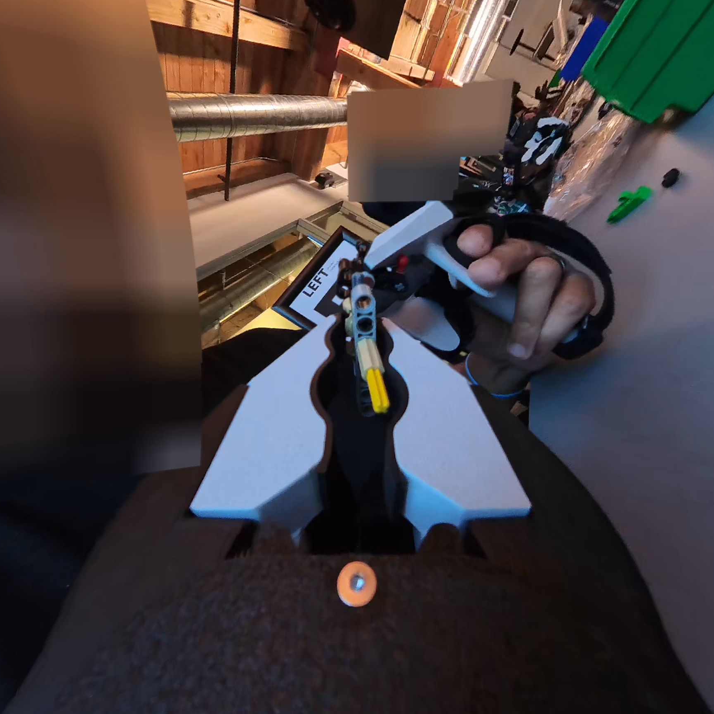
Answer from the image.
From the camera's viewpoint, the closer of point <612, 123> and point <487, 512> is point <487, 512>.
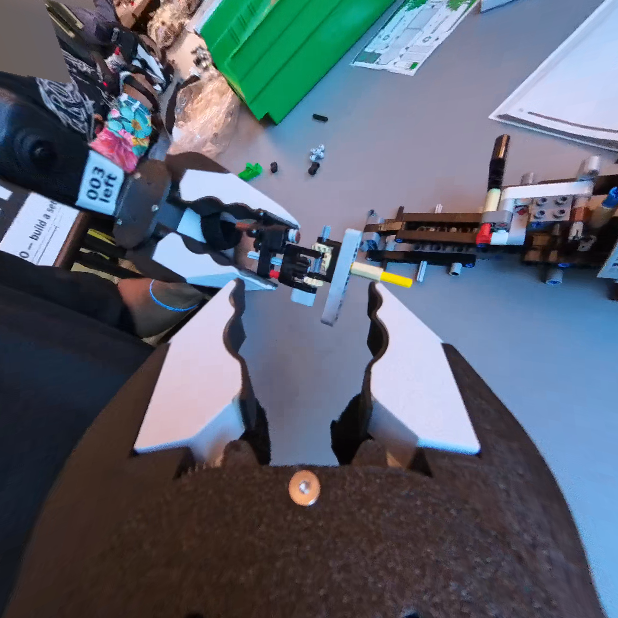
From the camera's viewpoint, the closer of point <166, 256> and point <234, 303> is point <234, 303>.
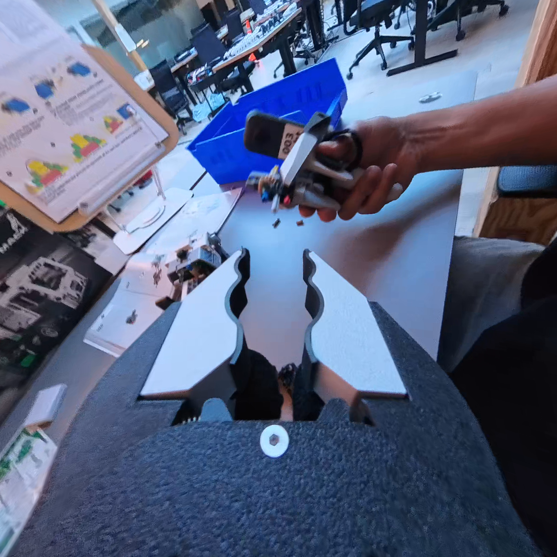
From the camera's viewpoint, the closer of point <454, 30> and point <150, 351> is point <150, 351>.
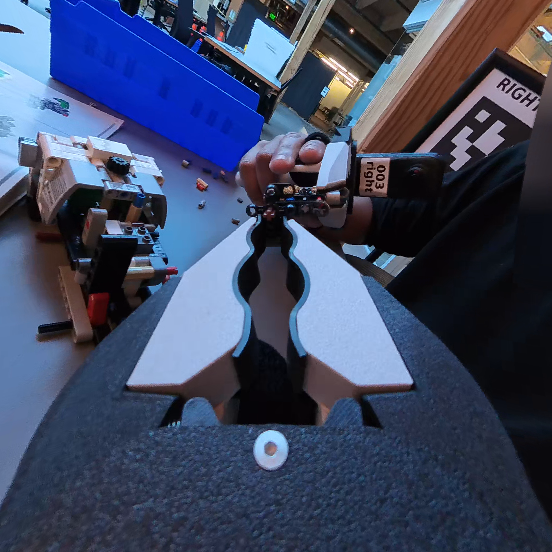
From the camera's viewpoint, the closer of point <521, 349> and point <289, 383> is point <289, 383>.
